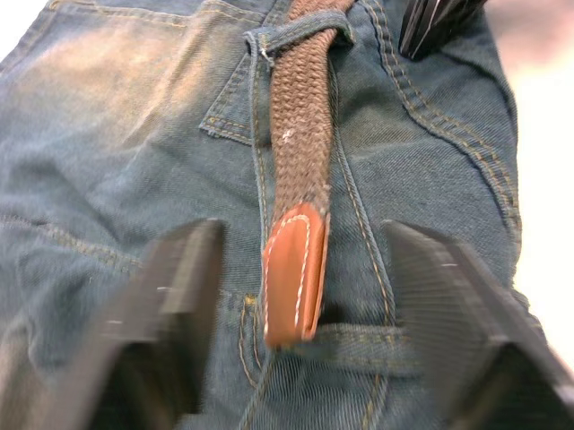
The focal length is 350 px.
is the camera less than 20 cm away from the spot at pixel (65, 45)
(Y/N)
N.
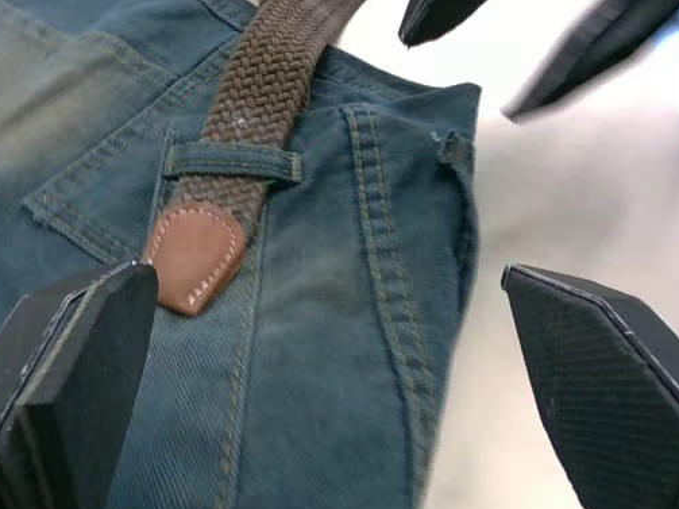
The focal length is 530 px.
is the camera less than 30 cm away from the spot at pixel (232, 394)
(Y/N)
Y.
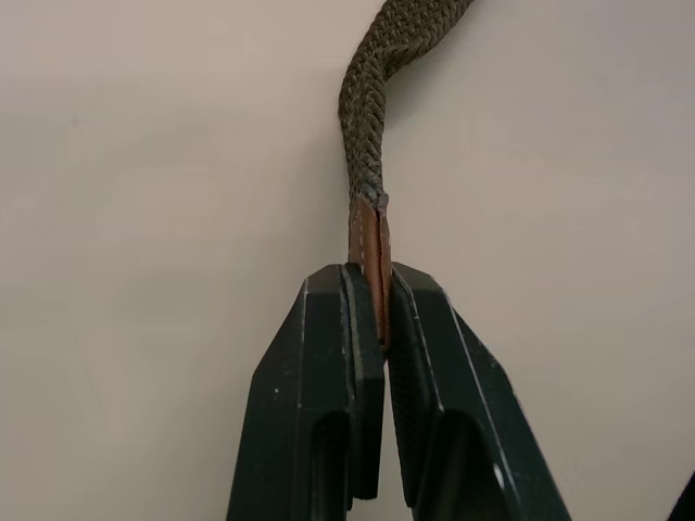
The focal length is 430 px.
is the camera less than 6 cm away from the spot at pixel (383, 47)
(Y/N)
N.
